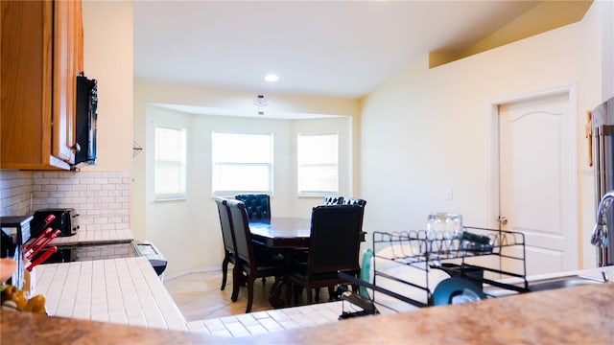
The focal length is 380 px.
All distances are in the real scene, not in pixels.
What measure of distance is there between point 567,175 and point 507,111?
2.45ft

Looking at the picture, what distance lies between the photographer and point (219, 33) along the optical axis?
3.43 meters

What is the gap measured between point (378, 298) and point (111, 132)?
2548mm

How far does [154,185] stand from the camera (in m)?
4.68

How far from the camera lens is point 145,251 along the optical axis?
2.25 metres

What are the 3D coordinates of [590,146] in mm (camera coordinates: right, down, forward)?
(1888, -176, 2549)

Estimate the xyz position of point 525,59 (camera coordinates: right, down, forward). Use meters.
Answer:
(1.74, -0.90, 3.05)

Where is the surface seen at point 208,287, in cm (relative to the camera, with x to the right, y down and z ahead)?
(-115, 134, 447)

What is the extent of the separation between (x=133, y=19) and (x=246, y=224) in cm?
196

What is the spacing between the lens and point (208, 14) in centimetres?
315

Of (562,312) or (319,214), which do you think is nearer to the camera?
(562,312)

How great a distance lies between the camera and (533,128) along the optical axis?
3047mm

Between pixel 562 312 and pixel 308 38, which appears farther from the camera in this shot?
pixel 308 38

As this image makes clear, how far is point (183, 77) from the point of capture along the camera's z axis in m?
4.24

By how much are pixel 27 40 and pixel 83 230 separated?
1.72 metres

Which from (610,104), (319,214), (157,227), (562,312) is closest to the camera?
(562,312)

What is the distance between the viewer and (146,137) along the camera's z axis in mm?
4328

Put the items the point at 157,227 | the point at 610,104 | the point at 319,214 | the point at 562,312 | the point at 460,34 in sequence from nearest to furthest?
the point at 562,312 < the point at 610,104 < the point at 319,214 < the point at 460,34 < the point at 157,227

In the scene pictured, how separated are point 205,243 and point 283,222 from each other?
1.49m

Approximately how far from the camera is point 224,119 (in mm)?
5410

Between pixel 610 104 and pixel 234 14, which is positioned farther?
pixel 234 14

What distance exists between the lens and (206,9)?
10.1ft

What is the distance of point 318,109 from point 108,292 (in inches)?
164
